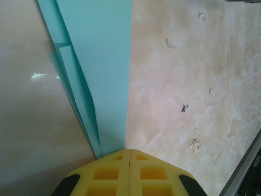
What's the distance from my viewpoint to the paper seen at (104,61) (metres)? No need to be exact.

0.08 meters

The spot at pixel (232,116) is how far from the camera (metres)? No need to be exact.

0.22 meters

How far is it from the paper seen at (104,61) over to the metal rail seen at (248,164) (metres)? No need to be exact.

0.35 meters

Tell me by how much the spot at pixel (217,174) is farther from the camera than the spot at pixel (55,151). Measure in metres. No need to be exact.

0.13 meters

